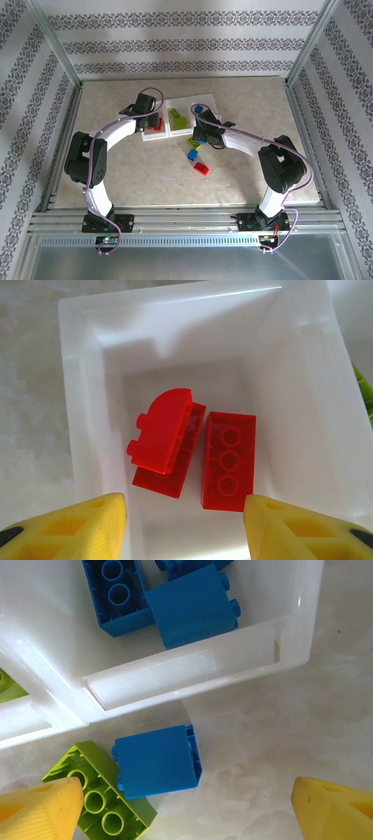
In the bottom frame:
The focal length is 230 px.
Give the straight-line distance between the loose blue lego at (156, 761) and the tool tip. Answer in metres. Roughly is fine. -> Around 0.03 metres, I'd say.
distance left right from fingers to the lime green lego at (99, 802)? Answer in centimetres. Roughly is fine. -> Estimate: 5 centimetres left.
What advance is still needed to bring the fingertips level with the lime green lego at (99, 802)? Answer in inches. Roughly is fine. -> Roughly 1 inch ahead of the tips.
